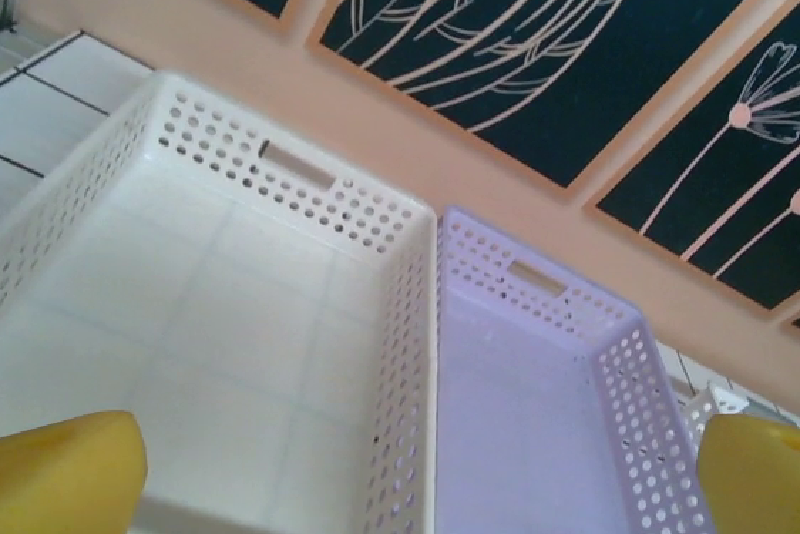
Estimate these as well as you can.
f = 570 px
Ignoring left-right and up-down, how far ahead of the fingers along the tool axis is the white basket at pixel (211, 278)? It's 29.1 cm.
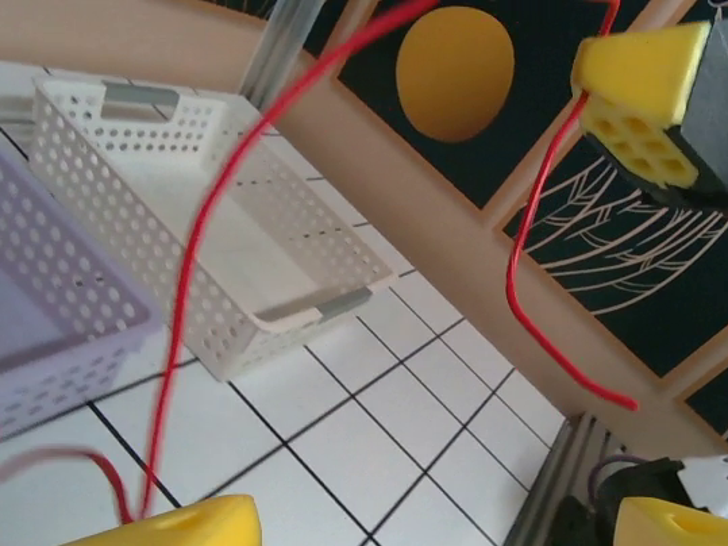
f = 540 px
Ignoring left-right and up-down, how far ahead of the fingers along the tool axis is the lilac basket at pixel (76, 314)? It's 25.9 cm.
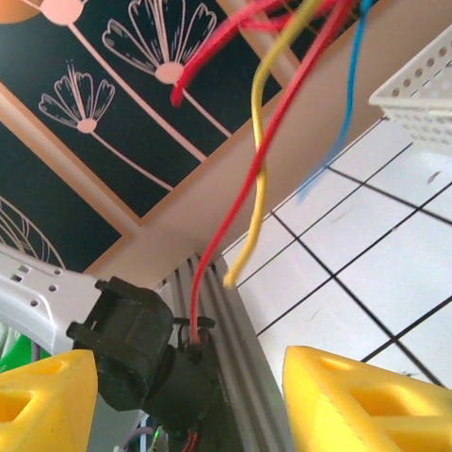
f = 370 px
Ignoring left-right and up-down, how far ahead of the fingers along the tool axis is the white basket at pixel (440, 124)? It's 26.9 cm.
